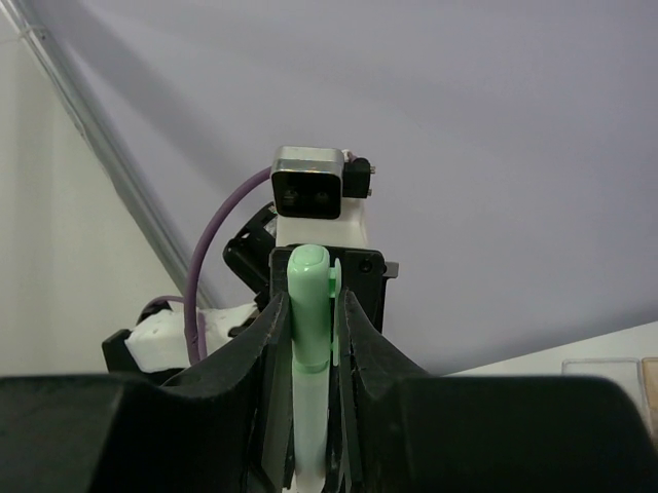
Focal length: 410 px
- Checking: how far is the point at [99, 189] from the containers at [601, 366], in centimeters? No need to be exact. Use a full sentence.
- The vector from the point at [99, 189] to the containers at [601, 366] has a length of 97 cm.
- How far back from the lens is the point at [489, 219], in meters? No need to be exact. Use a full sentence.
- Relative to the camera, the point at [489, 219] sits at a depth of 0.60 m.
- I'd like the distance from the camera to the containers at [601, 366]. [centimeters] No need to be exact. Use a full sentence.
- Relative to the camera, the containers at [601, 366] sits at a depth of 48 cm.
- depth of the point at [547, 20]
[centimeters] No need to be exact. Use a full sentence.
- The range from the camera to the point at [547, 20] is 49 cm.
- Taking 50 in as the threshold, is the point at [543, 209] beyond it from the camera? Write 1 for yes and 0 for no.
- 0
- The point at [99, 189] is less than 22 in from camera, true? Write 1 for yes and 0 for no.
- 0
